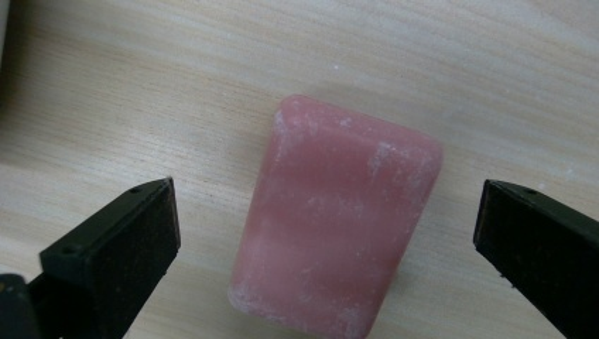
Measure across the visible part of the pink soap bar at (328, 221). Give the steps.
Physical span ≈ 5.0 cm
Edges: (253, 198), (405, 245)
Span in the image = √((405 − 253)² + (245 − 198)²) = 159 px
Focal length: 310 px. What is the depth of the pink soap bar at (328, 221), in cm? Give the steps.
Distance = focal length × physical span / span in the image = 310 × 5.0 / 159 = 9.7 cm
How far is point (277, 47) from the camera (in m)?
0.11
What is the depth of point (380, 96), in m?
0.11
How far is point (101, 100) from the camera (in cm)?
12.0
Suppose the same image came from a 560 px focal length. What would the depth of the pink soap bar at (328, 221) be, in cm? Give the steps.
Distance = focal length × physical span / span in the image = 560 × 5.0 / 159 = 17.6 cm
